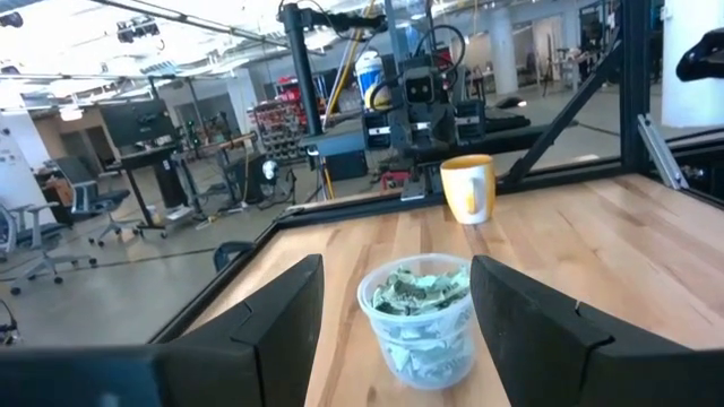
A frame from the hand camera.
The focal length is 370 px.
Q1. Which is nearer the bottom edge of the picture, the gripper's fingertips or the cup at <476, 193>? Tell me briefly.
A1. The gripper's fingertips are nearer the bottom of the picture than the cup at <476, 193>.

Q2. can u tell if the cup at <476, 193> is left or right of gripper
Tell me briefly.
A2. right

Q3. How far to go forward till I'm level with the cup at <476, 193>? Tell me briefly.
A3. 364mm in the pointing direction.

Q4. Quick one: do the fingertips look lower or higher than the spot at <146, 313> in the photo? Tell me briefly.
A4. In the photo, the fingertips appear higher than the spot at <146, 313>.

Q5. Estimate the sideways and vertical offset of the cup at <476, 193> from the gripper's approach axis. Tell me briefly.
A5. Shift 136mm to the right and 93mm down.

